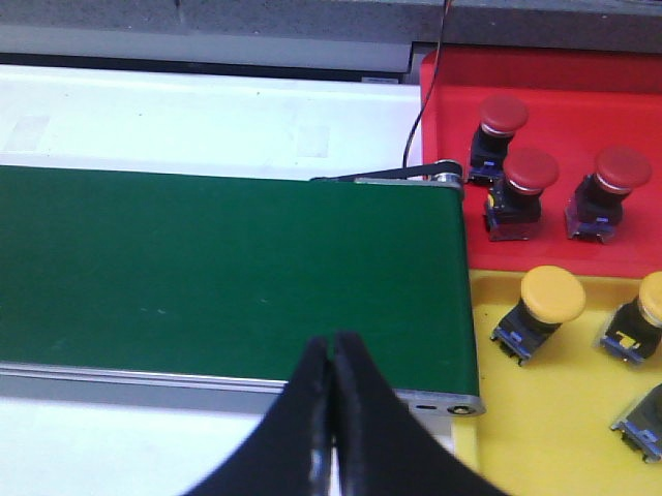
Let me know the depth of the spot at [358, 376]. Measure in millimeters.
91 mm.
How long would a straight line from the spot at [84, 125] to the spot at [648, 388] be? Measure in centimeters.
52.8 cm.
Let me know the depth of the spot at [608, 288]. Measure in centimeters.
36.9 cm.
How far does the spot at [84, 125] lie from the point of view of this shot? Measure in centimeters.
50.4 cm.
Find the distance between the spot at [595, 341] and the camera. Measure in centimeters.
37.0 cm.
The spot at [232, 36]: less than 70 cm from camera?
Yep.
